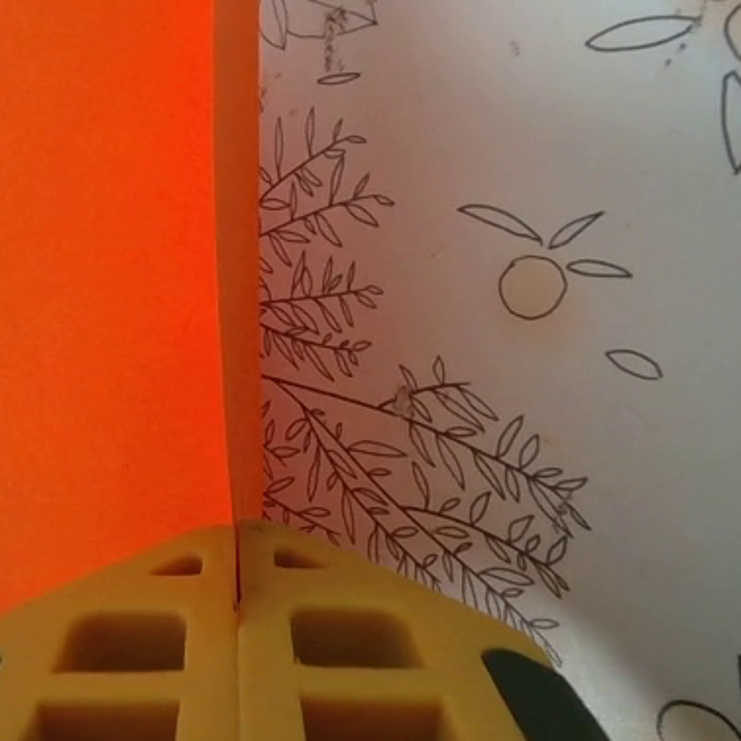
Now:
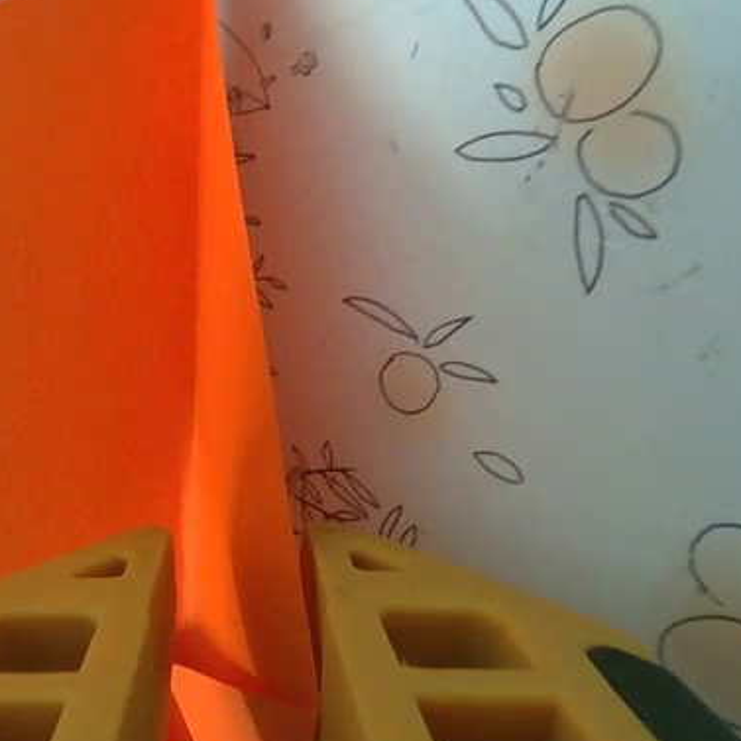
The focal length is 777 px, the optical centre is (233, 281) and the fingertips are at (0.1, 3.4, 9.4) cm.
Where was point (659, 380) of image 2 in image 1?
out of view
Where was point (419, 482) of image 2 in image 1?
[543, 389]
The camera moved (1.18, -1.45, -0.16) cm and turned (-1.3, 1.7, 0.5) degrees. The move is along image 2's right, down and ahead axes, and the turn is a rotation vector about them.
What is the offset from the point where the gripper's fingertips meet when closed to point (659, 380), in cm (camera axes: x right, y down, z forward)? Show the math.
In image 1: out of view, so can't triangulate
Estimated depth: about 7.7 cm
Right of the camera = (x - centre x) * depth / focal length = (659 - 233) * 7.7 / 777 = 4.2 cm
Down from the camera = (y - centre y) * depth / focal length = (380 - 281) * 7.7 / 777 = 1.0 cm
Offset = (right, down, depth) - fingertips = (4.2, 1.0, 7.7) - (0.1, 3.4, 9.4) = (4.1, -2.4, -1.7) cm
Between the fingers? no
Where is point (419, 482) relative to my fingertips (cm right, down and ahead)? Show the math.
In image 1: (543, 389)
Lens distortion: small
Corrected for the turn = (543, 389) rotated by (1.3, -1.7, -0.5) degrees = (517, 367)
Disparity in y = 367 - 482 = -115 px
Pixels from centre = 367 - 281 = 86 px
Depth = (focal length * move down - pixels from centre * move ahead) / disparity = (777 * (-1.45) - 86 * (-0.16)) / (-115) = (-1126.65 - (-13.76)) / (-115) = -1112.89 / (-115) = 9.7 cm
Right of the camera = (x - centre x) * depth / focal length = (419 - 233) * 9.7 / 777 = 2.3 cm
Down from the camera = (y - centre y) * depth / focal length = (482 - 281) * 9.7 / 777 = 2.5 cm
Offset = (right, down, depth) - fingertips = (2.3, 2.5, 9.7) - (0.1, 3.4, 9.4) = (2.2, -0.9, 0.3) cm
Between the fingers? maybe
